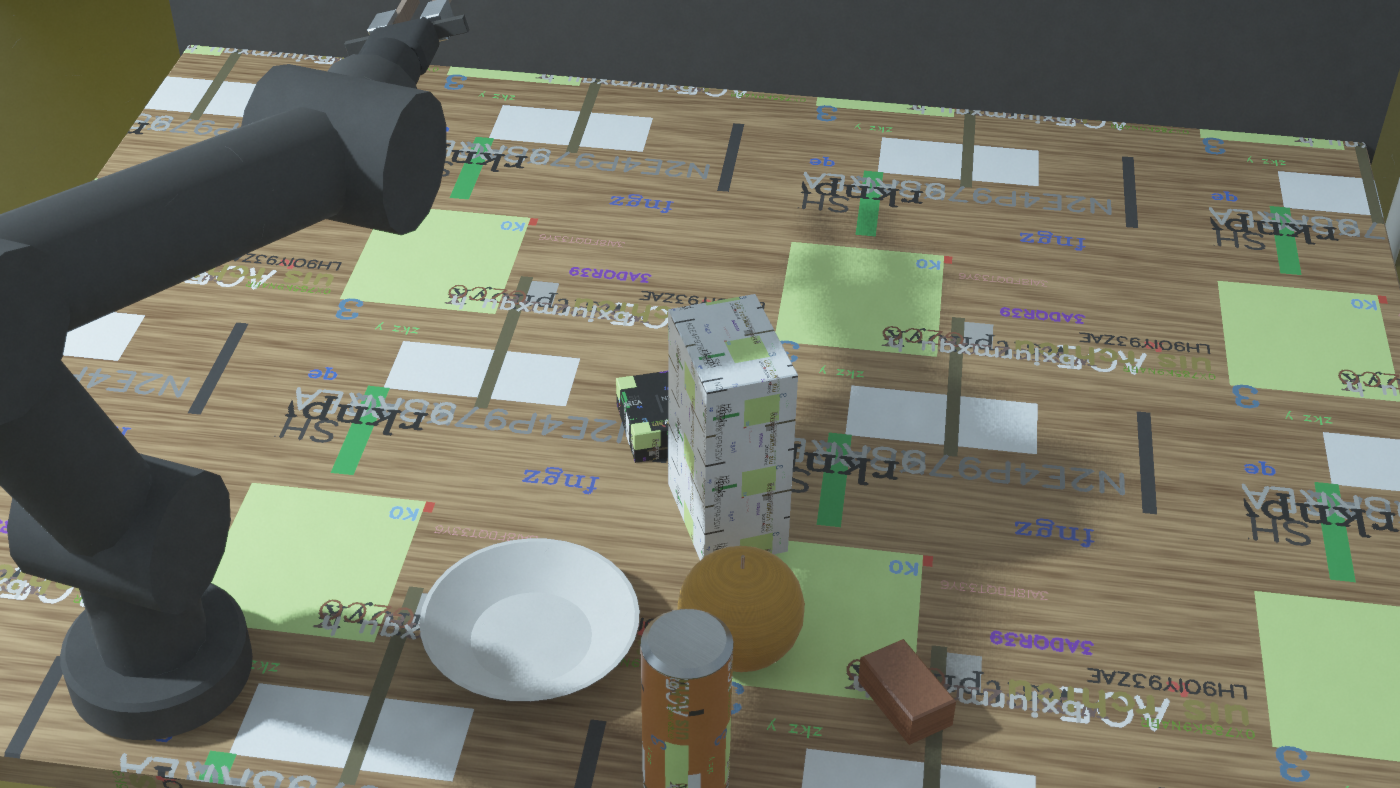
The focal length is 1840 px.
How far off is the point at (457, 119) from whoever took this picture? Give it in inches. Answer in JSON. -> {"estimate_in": 67}
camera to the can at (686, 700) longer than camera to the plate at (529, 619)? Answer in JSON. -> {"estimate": false}
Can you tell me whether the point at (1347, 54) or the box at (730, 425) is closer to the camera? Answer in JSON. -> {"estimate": "box at (730, 425)"}
